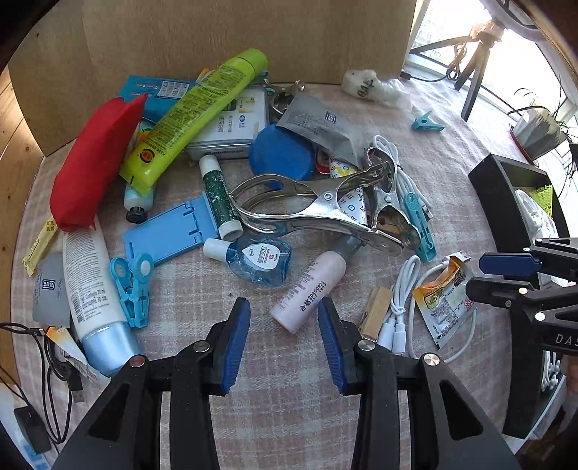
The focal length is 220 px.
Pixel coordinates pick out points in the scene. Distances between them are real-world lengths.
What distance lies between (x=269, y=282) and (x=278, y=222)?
1.42 inches

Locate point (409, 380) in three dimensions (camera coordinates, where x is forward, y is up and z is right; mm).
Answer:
(60, -49, 45)

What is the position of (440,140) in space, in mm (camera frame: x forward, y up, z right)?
(203, 130, 192)

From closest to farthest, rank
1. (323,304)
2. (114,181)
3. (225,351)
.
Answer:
(225,351), (323,304), (114,181)

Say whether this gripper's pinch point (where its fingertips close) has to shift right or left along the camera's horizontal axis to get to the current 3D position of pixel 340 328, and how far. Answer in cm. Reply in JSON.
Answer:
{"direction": "right", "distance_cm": 2.4}

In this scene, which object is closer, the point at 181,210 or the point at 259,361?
the point at 259,361

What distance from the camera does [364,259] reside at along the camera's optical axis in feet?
0.494

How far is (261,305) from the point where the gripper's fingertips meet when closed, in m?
0.017

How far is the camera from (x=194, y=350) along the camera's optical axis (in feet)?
0.237

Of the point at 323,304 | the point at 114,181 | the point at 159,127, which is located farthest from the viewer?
the point at 114,181

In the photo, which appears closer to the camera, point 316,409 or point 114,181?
point 316,409

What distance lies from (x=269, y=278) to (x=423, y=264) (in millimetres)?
120

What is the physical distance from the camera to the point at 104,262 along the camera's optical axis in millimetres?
123

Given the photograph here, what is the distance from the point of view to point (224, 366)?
0.225 ft

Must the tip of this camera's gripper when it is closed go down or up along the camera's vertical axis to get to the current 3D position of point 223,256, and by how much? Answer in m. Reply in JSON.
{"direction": "up", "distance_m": 0.028}

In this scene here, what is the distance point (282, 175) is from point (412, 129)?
18.7cm

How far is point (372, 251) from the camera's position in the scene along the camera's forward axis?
0.501 ft

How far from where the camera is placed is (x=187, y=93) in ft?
0.456

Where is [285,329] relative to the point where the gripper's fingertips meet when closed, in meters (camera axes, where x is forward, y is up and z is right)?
(0.003, -0.019, 0.000)

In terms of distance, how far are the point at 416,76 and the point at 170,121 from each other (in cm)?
40.6

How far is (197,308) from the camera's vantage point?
0.134 metres

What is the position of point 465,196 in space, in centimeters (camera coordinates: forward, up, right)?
(17.7, 5.1, 19.3)

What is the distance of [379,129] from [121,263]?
10.41 inches

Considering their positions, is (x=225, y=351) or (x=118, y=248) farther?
(x=118, y=248)

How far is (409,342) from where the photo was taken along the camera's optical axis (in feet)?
0.429

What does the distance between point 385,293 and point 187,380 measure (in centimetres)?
12.3

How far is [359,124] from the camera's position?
0.195 meters
